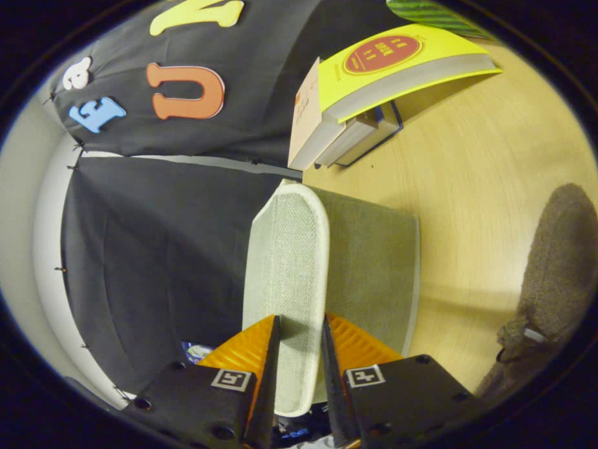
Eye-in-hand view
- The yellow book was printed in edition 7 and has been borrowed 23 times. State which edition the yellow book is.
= The yellow book is edition 7.
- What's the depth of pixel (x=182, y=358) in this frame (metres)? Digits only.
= 0.74
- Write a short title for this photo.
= Gripper Grasping a Fabric Bin
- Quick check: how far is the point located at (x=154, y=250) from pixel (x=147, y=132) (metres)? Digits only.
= 0.65
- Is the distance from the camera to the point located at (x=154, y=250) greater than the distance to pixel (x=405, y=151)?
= yes
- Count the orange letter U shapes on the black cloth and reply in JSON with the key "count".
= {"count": 1}
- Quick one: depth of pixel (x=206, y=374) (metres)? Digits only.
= 0.06
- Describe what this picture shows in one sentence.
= A gripper with two black-and-orange fingers holds the edge of a pale green fabric bin beside a light wooden surface with books on it, with black cloth and colorful letters nearby.
